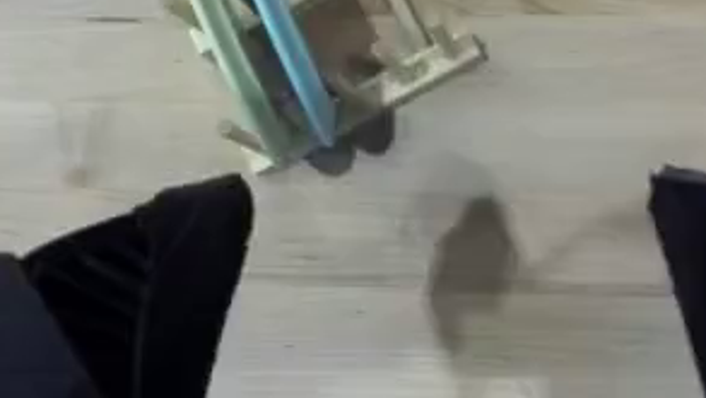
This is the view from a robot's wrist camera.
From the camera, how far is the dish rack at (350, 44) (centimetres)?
I'd estimate 44.8 cm.
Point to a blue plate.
(266, 10)
